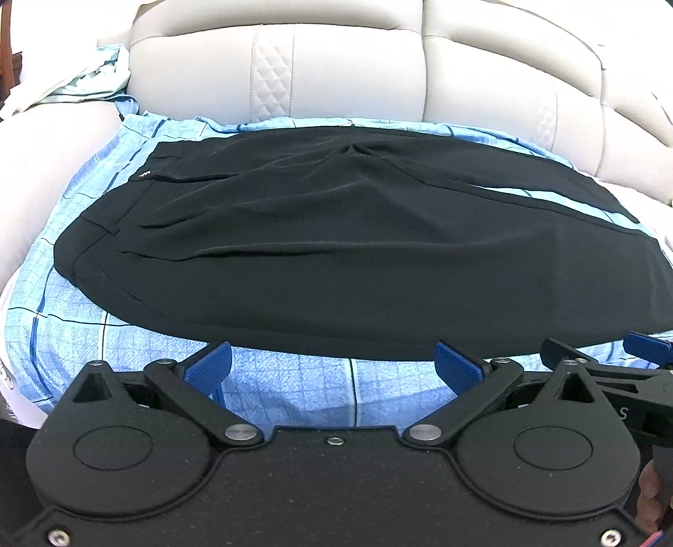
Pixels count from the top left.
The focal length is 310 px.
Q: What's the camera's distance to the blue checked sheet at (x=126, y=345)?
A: 21.1 cm
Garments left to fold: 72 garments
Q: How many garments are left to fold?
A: There are 72 garments left to fold.
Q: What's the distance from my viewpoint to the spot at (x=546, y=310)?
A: 26.1 cm
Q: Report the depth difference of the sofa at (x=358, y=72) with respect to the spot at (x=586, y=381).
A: 49.0 cm
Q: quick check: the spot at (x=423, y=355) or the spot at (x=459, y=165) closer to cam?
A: the spot at (x=423, y=355)
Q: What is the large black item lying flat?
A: A pair of trousers
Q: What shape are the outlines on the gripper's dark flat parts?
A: Oval
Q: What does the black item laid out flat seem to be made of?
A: Fabric
